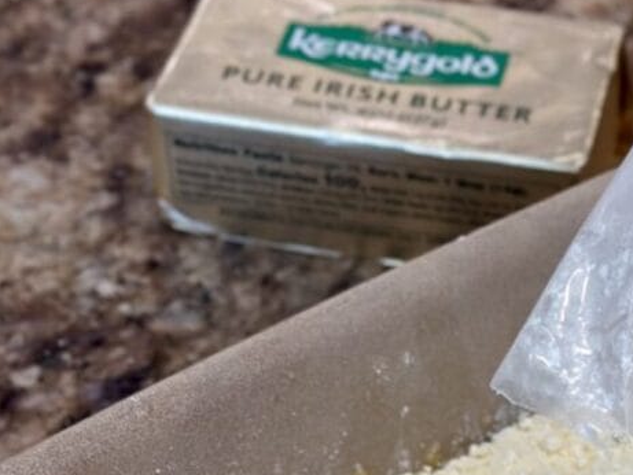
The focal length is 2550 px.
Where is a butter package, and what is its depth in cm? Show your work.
Location: (376, 116)
Endpoints: (153, 125), (629, 103)
Apparent span = sqrt((629 - 153)^2 + (125 - 103)^2) = 477 px
True span ≈ 11.7 cm
Depth = focal length * true span / apparent span = 2550 * 11.7 / 477 = 62.5 cm
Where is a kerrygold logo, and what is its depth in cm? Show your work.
Location: (394, 55)
Endpoints: (282, 39), (504, 70)
Apparent span = sqrt((504 - 282)^2 + (70 - 39)^2) = 224 px
True span ≈ 5.5 cm
Depth = focal length * true span / apparent span = 2550 * 5.5 / 224 = 62.6 cm
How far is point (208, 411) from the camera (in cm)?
52.8
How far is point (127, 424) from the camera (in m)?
0.52
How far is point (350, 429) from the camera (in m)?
0.55
